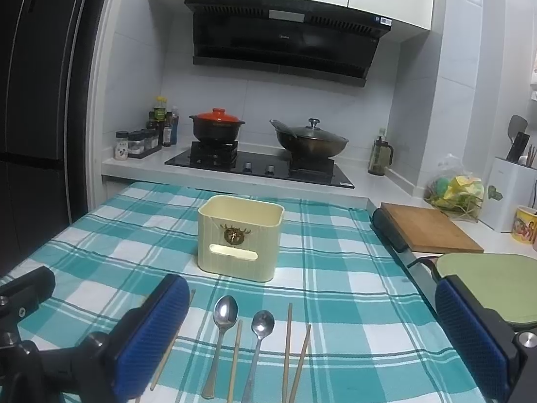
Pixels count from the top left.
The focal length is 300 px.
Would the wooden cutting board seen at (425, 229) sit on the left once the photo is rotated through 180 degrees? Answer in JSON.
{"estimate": "yes"}
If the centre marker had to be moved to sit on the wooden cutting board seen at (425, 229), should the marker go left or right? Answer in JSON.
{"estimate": "right"}
